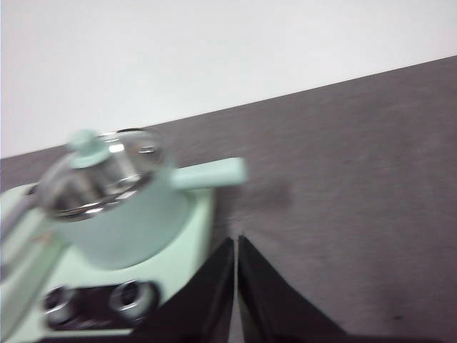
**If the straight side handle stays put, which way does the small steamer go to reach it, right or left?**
Right.

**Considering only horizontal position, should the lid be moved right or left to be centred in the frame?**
Right.

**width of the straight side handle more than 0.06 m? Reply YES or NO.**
NO.

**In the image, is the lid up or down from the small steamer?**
Up.

